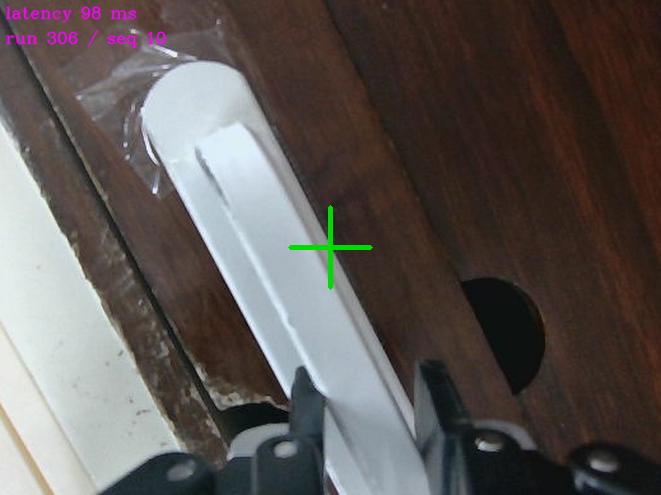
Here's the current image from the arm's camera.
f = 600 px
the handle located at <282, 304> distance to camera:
13.2 cm.
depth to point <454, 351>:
17.6 cm.
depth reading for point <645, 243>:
18.6 cm.
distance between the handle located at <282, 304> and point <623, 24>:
13.8 cm.
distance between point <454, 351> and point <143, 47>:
12.2 cm.
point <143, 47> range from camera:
15.8 cm.
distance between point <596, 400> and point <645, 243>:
5.1 cm.
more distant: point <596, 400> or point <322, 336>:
Point <596, 400>.
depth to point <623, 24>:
18.1 cm.
